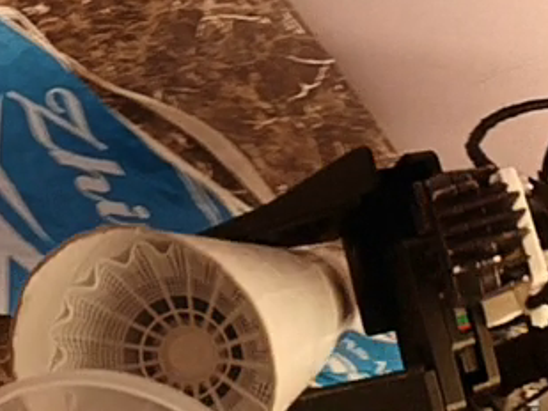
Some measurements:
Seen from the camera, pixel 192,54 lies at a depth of 0.59 meters.
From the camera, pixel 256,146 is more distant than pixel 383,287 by 0.33 meters.
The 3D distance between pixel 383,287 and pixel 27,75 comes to 0.28 meters.
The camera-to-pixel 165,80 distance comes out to 0.54 meters.
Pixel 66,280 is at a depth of 0.16 meters.
